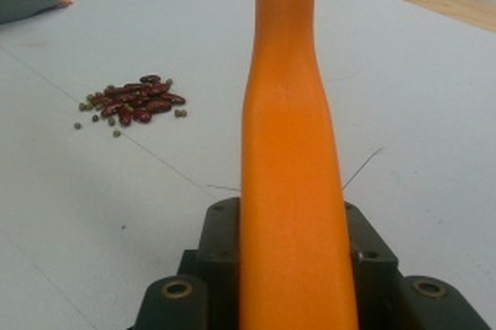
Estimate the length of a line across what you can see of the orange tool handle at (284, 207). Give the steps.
Actual span ~ 2.2 cm
Edge pixels: (241, 207), (343, 207)
Span in pixels = 343 - 241 = 102 px
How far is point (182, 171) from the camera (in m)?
0.232
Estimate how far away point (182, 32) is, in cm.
32.4
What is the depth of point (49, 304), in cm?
18.0
